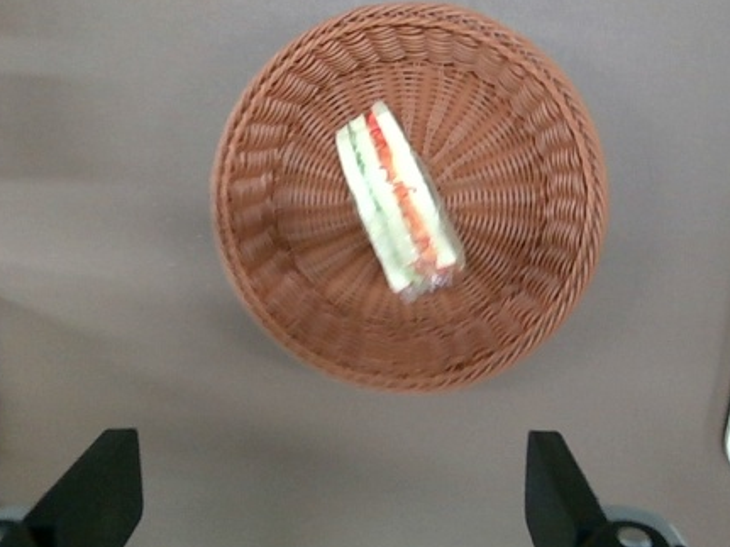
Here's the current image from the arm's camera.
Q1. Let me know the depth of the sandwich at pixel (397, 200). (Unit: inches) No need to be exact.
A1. Estimated at 17 in.

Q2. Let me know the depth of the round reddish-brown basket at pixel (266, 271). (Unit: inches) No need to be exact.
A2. Estimated at 21 in.

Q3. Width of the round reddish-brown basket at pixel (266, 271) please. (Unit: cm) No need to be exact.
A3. That'd be about 29 cm.

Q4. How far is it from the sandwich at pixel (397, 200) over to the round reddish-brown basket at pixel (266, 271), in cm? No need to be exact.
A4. That's roughly 14 cm.

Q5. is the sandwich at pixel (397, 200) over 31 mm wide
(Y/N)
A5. Y.

